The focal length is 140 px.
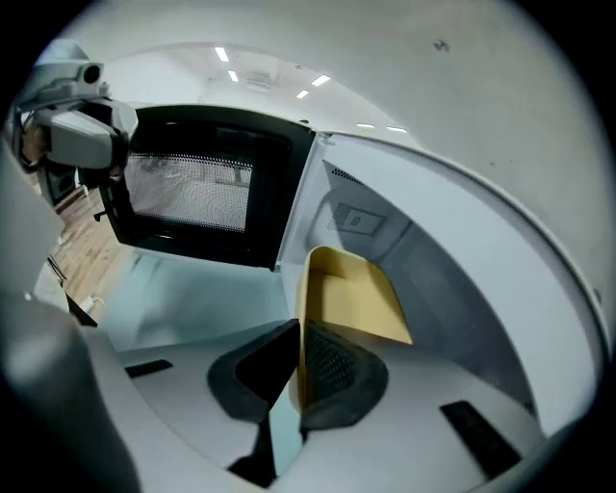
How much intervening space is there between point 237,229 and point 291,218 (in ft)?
0.31

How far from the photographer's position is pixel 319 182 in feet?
0.57

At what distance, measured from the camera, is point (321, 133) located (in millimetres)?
139

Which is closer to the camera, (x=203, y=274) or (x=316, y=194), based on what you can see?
(x=316, y=194)

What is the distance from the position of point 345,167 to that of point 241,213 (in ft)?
0.54

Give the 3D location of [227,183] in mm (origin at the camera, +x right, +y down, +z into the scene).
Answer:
(-110, -88, 176)

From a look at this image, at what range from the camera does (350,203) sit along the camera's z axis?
213 mm

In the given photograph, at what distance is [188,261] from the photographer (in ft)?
0.73

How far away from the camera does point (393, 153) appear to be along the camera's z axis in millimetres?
69

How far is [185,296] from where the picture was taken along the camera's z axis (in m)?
0.19

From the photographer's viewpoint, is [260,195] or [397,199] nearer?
[397,199]

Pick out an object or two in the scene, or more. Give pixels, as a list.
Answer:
- container (351, 298)

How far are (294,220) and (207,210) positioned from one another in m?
0.14

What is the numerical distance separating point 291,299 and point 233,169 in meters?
0.21

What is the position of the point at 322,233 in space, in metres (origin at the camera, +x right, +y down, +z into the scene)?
(0.026, -0.024, 0.241)

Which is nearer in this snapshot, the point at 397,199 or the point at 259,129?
the point at 397,199

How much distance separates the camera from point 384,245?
1.059ft

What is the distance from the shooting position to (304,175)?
0.17 m
